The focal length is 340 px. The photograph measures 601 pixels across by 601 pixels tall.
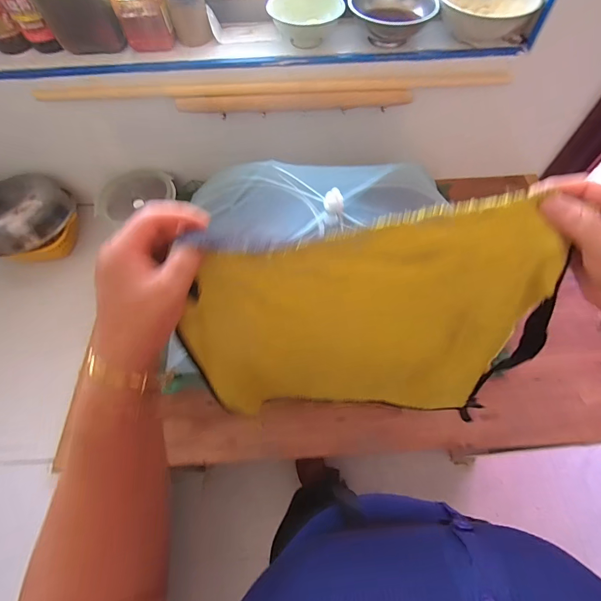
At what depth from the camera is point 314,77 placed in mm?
579

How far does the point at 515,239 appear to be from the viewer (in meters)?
0.266

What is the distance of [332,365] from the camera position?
0.348 meters

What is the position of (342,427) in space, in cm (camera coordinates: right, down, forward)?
(7.6, 21.8, 61.5)

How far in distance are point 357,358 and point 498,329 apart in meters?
0.140

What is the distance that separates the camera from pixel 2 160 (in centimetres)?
80.0

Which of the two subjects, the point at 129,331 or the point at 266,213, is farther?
the point at 266,213

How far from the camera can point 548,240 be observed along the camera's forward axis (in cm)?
26.2

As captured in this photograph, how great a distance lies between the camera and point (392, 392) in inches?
15.21

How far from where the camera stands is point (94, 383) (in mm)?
234

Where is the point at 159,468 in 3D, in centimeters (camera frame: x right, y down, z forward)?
(-11.1, 13.1, 28.8)

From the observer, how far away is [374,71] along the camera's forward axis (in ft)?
1.916

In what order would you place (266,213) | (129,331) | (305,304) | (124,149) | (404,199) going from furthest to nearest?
(124,149) → (404,199) → (266,213) → (305,304) → (129,331)

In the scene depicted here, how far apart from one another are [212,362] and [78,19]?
620mm

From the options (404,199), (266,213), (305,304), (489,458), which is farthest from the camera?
(489,458)

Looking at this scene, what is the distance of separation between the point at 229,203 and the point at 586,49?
0.687 metres

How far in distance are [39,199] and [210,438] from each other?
58.7 centimetres

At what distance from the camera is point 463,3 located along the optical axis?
0.570 m

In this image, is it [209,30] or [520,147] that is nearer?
[209,30]

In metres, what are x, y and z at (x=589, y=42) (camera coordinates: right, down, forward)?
(0.504, -0.450, 0.533)

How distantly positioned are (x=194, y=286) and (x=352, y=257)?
126 mm

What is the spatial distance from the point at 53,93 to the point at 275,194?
0.420 meters

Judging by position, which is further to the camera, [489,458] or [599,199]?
[489,458]
